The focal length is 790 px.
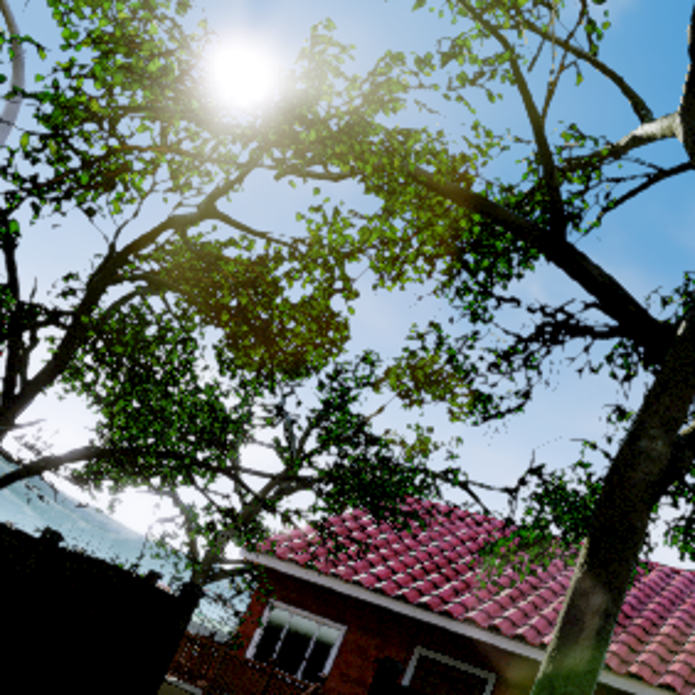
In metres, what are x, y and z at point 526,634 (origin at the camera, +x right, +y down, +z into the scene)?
(3.16, 5.07, 12.92)

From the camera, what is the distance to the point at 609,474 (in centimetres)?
617

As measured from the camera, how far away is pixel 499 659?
13.5m

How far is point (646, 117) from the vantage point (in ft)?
36.4

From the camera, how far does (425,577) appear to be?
614 inches

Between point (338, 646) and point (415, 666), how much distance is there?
1749 mm

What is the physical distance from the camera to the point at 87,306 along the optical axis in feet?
29.5

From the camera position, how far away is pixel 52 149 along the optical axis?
817 centimetres

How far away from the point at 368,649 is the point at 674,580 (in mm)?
7161

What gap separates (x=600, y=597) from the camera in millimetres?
5580

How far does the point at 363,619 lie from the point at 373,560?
4.42 feet

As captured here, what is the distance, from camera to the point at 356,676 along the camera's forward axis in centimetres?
1471

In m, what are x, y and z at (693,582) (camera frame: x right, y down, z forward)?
(7.98, 5.40, 16.50)

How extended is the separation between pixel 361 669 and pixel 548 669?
10.2m

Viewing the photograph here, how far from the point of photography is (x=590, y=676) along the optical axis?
5.37m

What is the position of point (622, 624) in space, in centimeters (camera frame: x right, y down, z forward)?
(526, 530, 1378)
